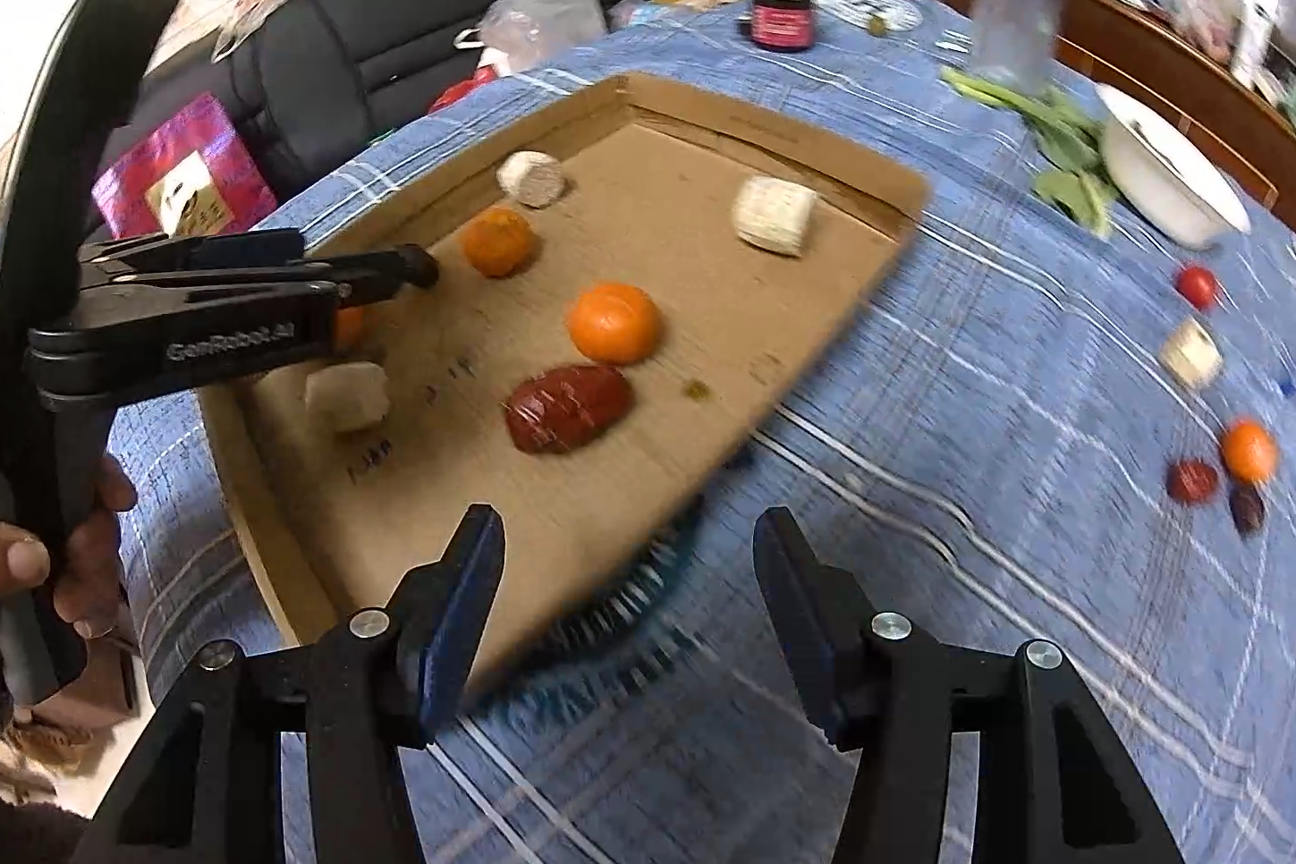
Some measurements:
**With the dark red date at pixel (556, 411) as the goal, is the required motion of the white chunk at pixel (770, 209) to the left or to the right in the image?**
Left.

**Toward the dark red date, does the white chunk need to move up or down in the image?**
Down.

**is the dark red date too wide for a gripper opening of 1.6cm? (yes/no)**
Yes.

